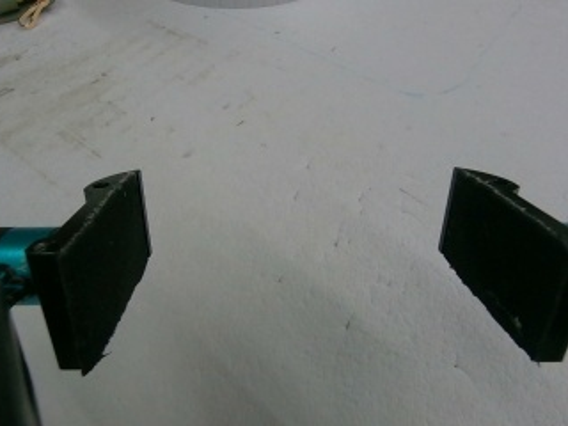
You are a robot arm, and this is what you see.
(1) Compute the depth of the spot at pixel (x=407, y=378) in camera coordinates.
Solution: 12.6cm
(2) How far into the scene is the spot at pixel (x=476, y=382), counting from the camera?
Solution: 12.7cm
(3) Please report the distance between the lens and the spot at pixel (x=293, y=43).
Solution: 23.7cm
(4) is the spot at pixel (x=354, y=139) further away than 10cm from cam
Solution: Yes
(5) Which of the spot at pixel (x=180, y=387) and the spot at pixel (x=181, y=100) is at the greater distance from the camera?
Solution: The spot at pixel (x=181, y=100)
